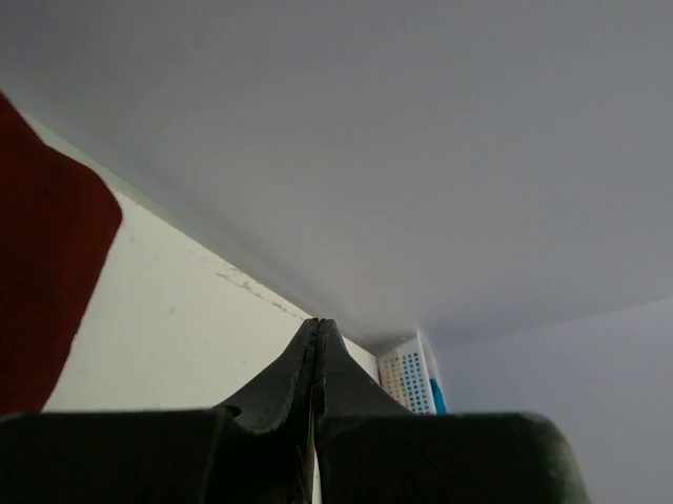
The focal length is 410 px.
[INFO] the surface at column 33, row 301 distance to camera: 20.2 cm
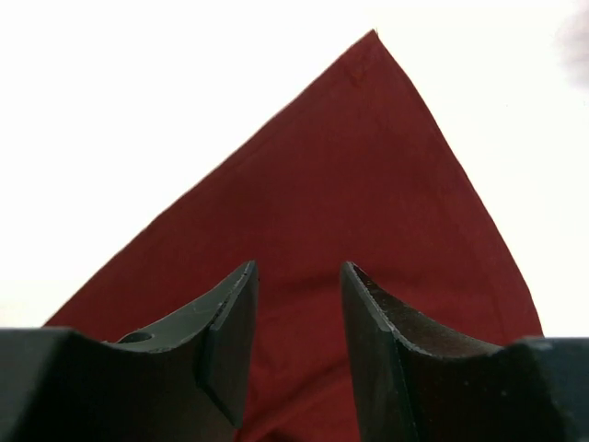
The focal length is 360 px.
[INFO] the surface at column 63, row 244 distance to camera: 21.6 cm
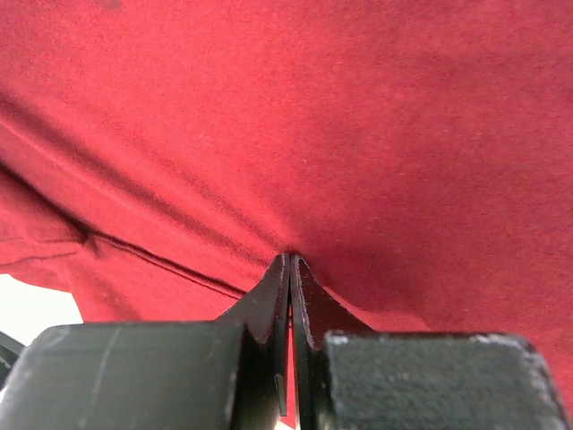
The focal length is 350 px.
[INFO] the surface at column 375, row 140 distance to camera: 10.9 cm
